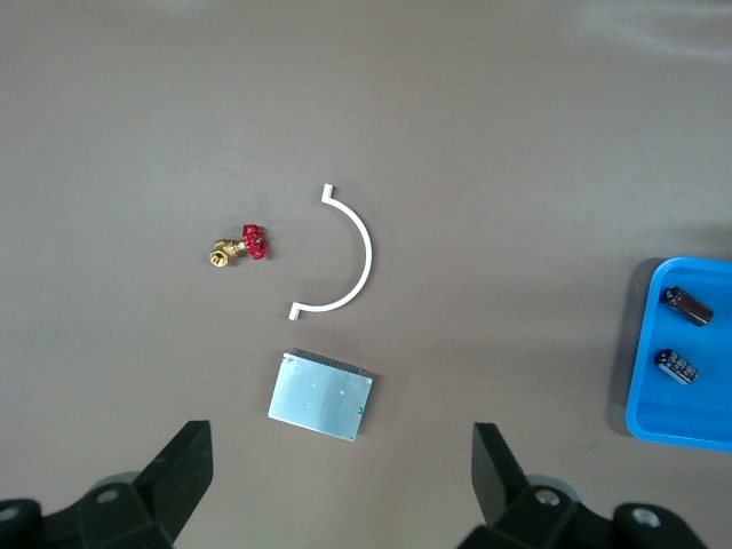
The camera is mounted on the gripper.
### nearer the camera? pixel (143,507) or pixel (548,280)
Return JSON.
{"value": "pixel (143,507)"}

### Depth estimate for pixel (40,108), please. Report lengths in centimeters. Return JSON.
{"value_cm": 63.6}

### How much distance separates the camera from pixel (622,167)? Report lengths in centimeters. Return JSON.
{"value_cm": 61.2}

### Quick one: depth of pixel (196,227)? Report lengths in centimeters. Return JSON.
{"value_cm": 64.6}

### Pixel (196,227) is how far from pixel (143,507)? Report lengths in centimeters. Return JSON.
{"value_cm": 59.4}

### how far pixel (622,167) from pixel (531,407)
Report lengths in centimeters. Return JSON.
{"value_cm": 36.6}

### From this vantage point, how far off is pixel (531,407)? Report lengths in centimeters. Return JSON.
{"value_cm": 65.4}

